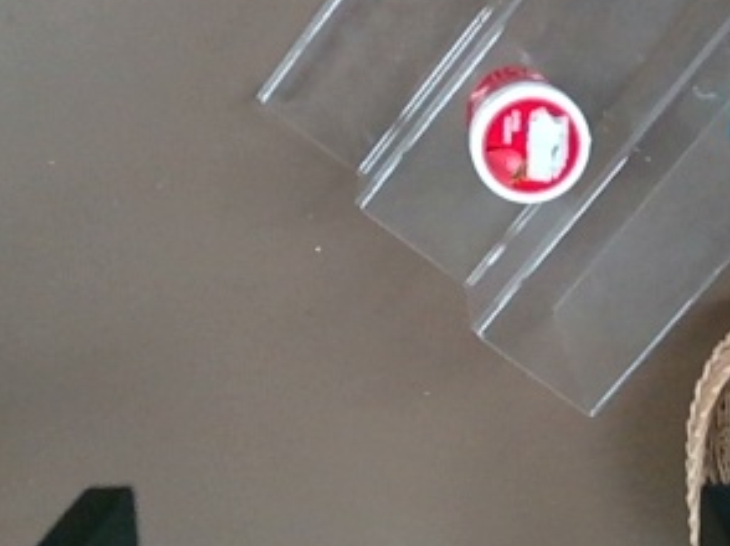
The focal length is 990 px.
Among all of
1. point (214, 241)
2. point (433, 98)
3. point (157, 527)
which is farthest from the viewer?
point (157, 527)

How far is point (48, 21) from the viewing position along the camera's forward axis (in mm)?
591

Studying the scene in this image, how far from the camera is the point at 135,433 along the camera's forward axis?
683 mm

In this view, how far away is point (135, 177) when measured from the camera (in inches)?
24.45

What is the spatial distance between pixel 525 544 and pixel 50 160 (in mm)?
398

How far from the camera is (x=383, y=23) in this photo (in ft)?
1.893

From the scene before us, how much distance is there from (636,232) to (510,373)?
135mm

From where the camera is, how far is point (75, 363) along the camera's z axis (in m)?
0.669

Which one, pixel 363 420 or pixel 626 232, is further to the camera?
pixel 363 420

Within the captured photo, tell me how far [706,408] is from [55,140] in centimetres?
42.9

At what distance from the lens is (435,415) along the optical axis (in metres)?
0.662

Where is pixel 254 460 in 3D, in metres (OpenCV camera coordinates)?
(-0.071, 0.122, 0.683)

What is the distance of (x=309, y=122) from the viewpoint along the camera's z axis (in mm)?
601

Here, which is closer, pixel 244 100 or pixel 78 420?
pixel 244 100

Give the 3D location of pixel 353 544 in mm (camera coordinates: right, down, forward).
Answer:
(-6, 182, 698)

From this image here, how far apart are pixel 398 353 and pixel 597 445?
0.148 m

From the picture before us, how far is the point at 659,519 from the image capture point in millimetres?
679

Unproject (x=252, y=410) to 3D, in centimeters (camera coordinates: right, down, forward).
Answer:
(-7.2, 8.8, 67.1)

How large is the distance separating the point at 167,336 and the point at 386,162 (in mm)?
183

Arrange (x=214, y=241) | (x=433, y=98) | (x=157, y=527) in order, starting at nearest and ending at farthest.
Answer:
(x=433, y=98) → (x=214, y=241) → (x=157, y=527)

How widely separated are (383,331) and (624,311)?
166 millimetres

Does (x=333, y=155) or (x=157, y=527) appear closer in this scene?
(x=333, y=155)

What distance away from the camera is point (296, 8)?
57.8cm
